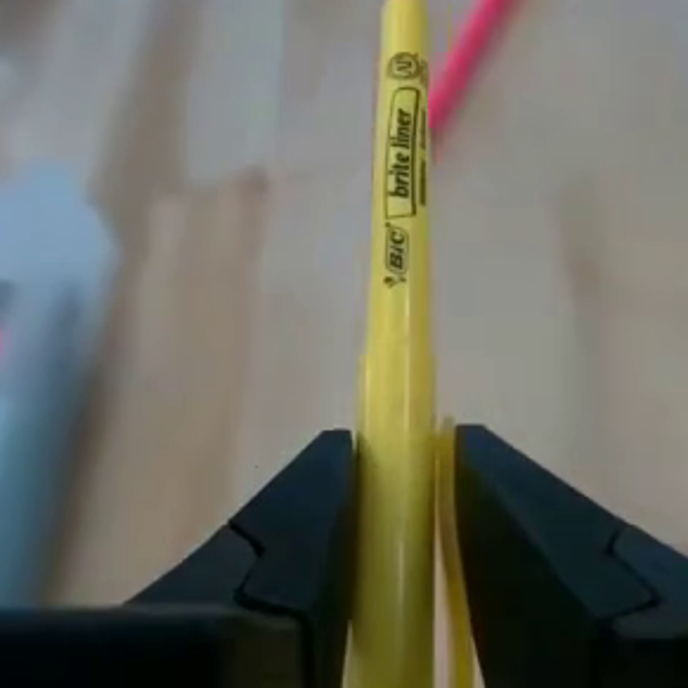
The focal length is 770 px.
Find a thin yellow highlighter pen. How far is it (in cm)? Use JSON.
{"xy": [393, 445], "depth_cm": 10.8}
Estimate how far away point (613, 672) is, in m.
0.06
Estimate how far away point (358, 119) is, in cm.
24.1
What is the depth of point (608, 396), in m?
0.15
